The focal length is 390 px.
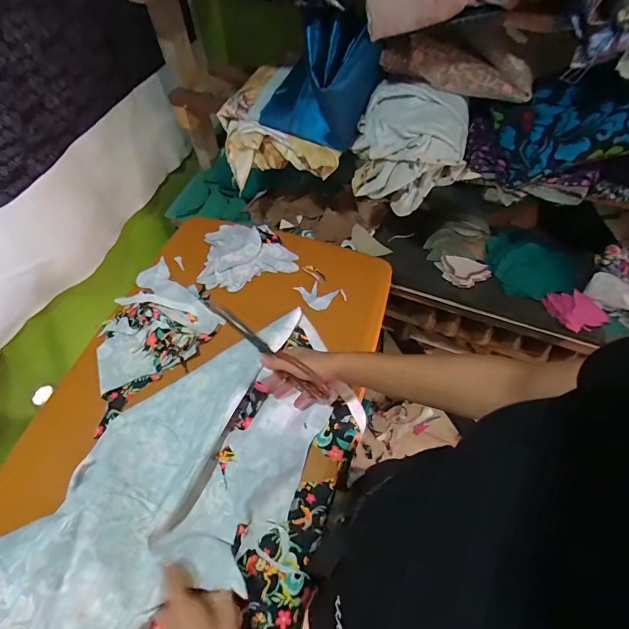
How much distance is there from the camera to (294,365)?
51.0 cm

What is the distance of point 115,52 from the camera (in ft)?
2.653

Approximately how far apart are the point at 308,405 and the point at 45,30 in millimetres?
796

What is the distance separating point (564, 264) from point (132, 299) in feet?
3.027

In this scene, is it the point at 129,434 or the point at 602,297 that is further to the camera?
the point at 602,297

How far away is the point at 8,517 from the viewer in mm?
608

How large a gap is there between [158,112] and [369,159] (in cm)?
60.2

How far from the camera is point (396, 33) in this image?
60.9cm

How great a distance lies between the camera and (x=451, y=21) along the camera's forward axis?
0.571 metres

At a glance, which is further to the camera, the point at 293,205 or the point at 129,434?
the point at 293,205

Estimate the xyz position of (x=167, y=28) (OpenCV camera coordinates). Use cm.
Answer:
(-31.3, -60.6, 83.8)

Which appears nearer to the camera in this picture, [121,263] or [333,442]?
[333,442]

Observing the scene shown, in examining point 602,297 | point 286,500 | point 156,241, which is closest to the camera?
point 286,500

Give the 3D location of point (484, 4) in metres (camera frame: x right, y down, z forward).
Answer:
(0.235, -0.427, 0.544)

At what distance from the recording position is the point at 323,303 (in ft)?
2.417

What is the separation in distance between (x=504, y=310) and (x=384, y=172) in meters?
0.396

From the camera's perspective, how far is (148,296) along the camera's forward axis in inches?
29.23

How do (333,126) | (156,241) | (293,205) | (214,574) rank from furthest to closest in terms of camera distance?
(156,241), (293,205), (333,126), (214,574)

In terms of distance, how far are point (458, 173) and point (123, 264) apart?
878 millimetres

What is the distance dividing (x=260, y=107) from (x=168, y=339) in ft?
1.543

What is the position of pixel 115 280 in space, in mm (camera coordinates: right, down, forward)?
(-543, -94, 1078)

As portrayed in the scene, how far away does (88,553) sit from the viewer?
0.460 metres

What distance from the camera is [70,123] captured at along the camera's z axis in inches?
30.49
